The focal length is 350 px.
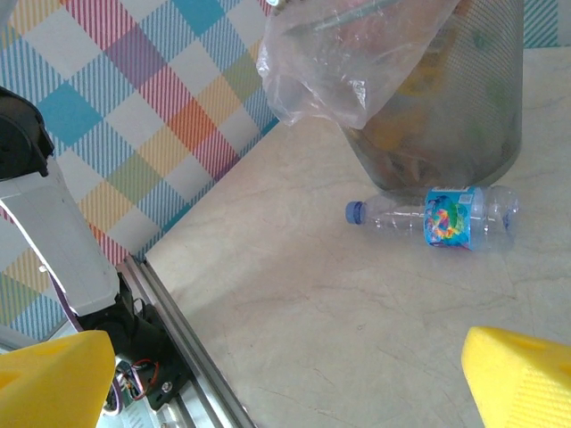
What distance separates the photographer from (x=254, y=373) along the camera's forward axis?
43.9cm

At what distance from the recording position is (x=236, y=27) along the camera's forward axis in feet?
2.588

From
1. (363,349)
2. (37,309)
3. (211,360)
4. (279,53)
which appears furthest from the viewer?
(37,309)

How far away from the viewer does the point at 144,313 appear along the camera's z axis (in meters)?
0.616

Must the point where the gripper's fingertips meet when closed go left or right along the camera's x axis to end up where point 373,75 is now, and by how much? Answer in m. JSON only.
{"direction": "right", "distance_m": 0.081}

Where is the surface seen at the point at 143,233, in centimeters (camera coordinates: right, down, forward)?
(-32.0, 4.2, 81.1)

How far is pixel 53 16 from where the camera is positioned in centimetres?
59.9

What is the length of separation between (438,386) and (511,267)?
14.7cm

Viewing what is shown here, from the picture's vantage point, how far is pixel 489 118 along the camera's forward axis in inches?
14.97

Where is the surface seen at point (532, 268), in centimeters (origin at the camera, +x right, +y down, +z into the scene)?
(25.8, 5.5, 35.6)

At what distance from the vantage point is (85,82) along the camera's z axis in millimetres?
654

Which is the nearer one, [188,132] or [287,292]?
[287,292]

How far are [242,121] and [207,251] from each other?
1.213ft

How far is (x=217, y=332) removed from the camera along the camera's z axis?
1.692 ft

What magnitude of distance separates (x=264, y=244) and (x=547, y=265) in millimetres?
381

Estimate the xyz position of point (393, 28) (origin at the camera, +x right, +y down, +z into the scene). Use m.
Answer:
(0.092, -0.153, 0.285)

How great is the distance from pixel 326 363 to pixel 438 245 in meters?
0.186

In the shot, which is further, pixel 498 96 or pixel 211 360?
pixel 211 360

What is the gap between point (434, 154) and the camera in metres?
0.407

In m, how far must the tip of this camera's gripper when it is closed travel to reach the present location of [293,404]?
0.345

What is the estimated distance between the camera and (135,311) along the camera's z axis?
64.5 centimetres

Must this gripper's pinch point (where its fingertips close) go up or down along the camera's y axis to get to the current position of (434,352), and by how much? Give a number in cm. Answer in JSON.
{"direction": "down", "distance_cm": 10.4}

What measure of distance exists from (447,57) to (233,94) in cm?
59.8

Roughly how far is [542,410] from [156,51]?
0.801 m

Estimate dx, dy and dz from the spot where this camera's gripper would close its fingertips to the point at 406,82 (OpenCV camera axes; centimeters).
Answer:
(11.8, -16.2, 24.0)

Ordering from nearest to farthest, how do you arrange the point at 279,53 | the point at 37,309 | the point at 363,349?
1. the point at 279,53
2. the point at 363,349
3. the point at 37,309
